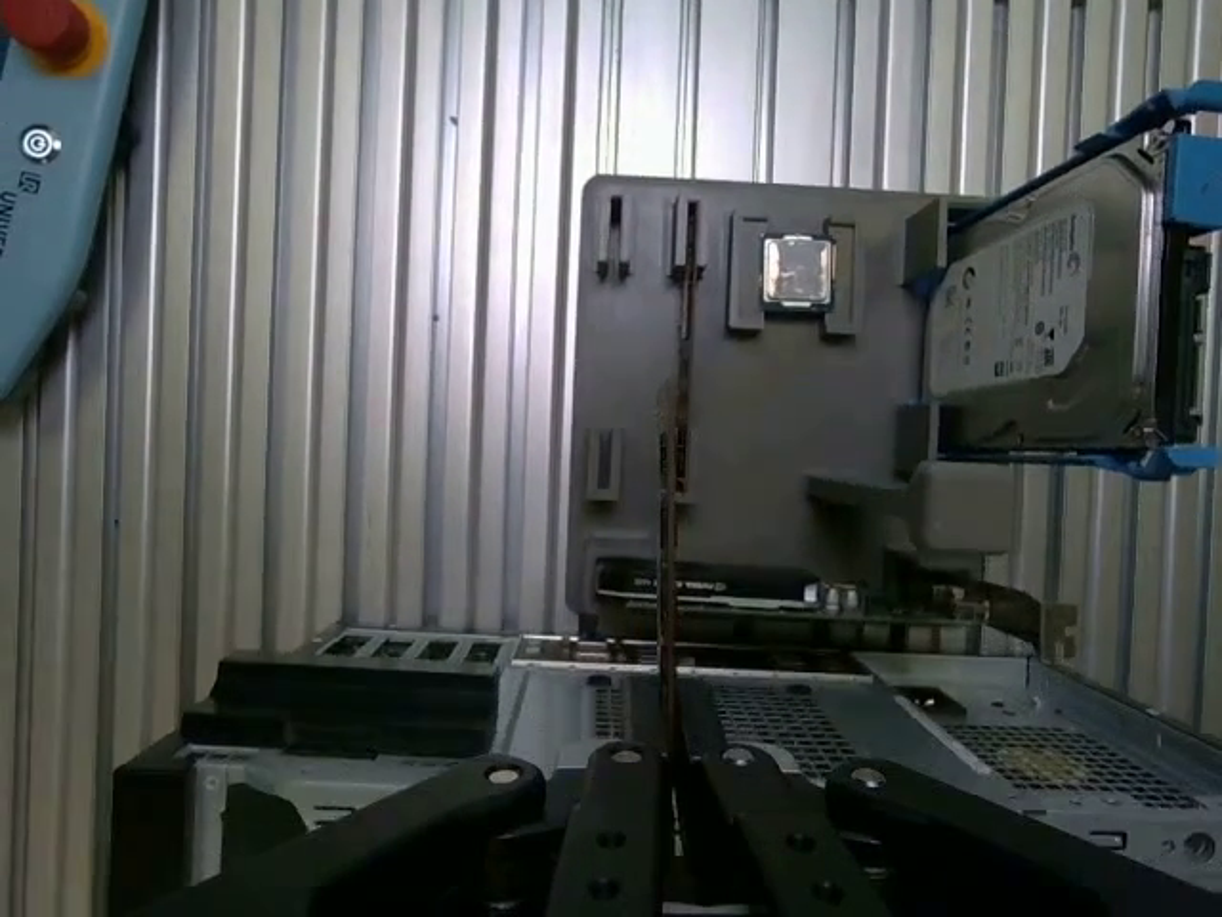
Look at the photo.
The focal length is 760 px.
The small square silver chip sits 35.8 cm from the camera.
To fit around the small square silver chip, the fingers should spread 3.3 cm.
